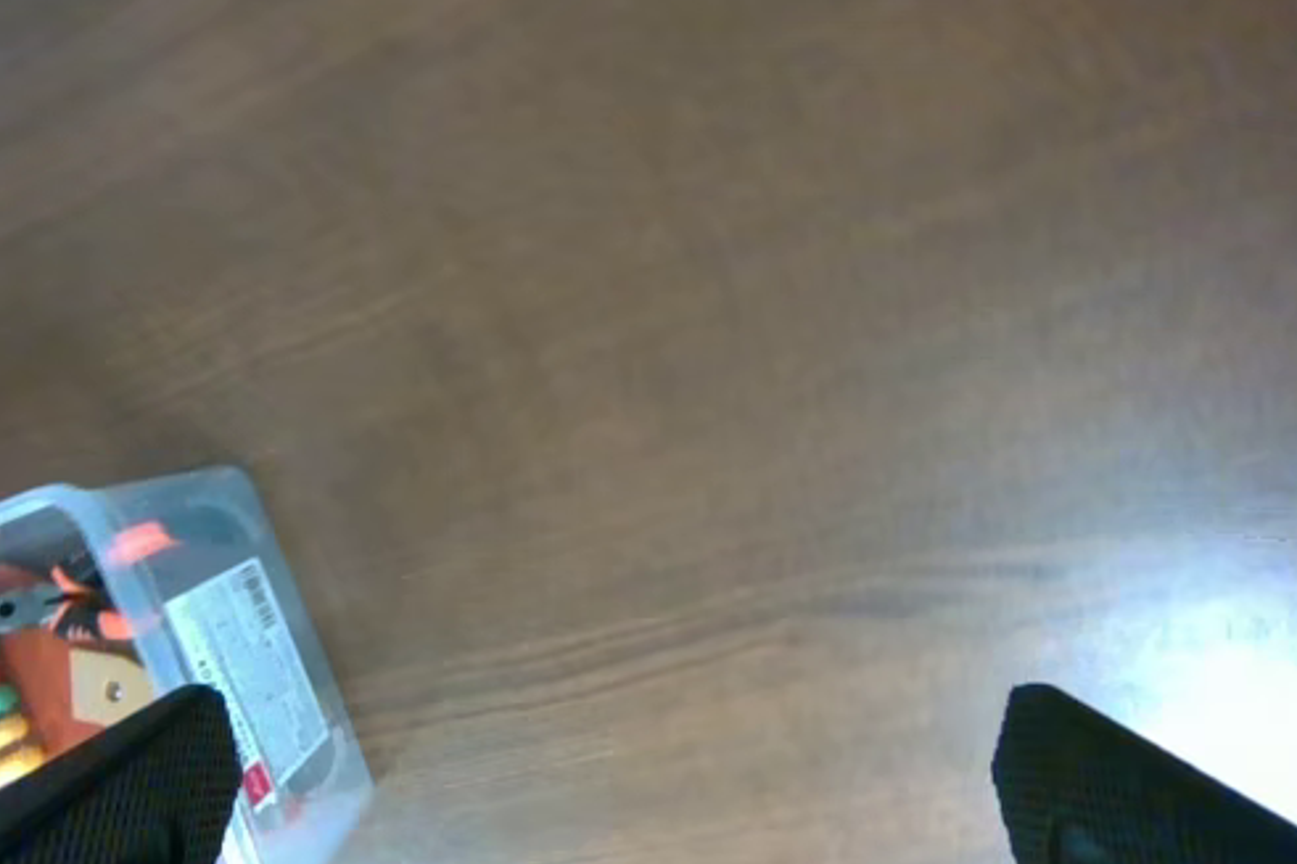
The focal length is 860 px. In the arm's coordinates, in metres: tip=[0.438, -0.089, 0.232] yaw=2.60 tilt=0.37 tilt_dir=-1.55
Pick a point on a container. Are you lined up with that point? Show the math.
Container: pixel (175, 540)
Going straight down, the gripper lands at: (735, 438)
Error right in the image ≈ -0.194 m
Error up in the image ≈ -0.035 m
Image right, in the arm's axes = (cos(yaw), sin(yaw)) = (cos(2.60), sin(2.60)) = (-0.857, 0.516)
Image up, in the arm's axes = (-sin(yaw), cos(yaw)) = (-0.516, -0.857)
Move = error right × image right + error up × image up = -0.194 × (-0.857, 0.516) + (-0.035) × (-0.516, -0.857) = (0.184, -0.070) m
Target = tip + move = (0.438, -0.089) + (0.184, -0.070) = (0.622, -0.159) m
Distance to move = √(0.184² + (-0.070)²) = 0.197 m
Lined up (within 0.02 m)? 0.197 ≥ 0.02, so no
